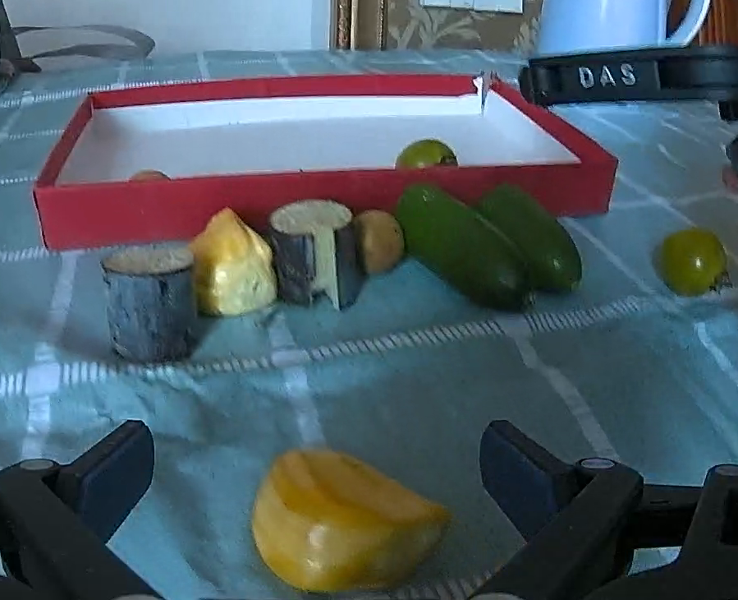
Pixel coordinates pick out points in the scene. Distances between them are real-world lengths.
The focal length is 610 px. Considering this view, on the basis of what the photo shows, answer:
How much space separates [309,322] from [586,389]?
0.355ft

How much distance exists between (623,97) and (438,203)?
0.100m

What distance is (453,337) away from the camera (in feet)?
0.772

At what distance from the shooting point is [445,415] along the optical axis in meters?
0.199

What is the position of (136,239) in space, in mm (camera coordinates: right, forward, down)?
(-111, 278, -29)

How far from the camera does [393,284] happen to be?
0.266m

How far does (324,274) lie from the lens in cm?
23.9

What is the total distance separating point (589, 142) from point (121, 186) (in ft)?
0.888

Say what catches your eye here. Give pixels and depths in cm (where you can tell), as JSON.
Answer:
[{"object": "green tomato", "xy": [692, 262], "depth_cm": 26.7}, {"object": "shallow red box", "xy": [324, 140], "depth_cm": 41.3}, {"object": "yellow chunk", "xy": [232, 266], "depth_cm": 22.9}, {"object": "small brown fruit", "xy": [150, 176], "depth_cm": 27.2}, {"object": "yellow fruit wedge", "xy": [346, 521], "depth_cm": 12.9}, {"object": "green round fruit", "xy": [425, 155]}]

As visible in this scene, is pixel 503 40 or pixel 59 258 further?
pixel 503 40

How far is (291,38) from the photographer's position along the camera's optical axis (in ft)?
2.837

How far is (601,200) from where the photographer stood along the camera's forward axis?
13.30 inches

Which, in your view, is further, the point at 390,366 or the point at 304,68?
the point at 304,68

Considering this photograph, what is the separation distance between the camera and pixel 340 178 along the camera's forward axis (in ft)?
0.933

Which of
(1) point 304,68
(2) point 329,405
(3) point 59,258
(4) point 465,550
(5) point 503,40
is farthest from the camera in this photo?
(5) point 503,40

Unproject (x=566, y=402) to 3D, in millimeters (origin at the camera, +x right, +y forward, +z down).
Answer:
(69, 206, 36)

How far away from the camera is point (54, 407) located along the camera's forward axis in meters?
0.183

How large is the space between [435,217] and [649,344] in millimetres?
108
